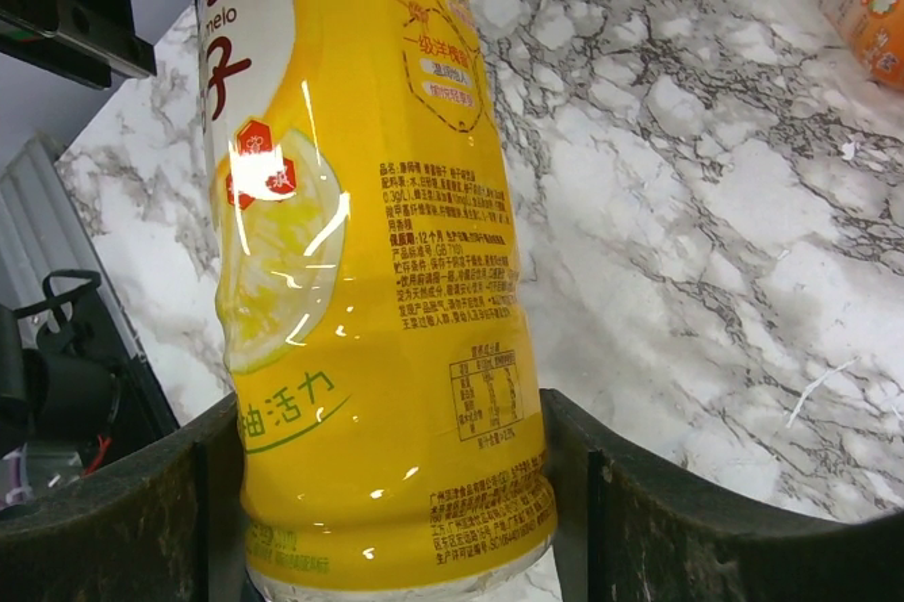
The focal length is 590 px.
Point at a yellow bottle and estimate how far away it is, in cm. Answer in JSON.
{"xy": [397, 498], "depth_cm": 9.6}
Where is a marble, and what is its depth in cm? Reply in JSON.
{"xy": [755, 296], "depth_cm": 27.9}
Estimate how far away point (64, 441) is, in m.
0.407
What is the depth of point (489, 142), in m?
0.117
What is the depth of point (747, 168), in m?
0.292
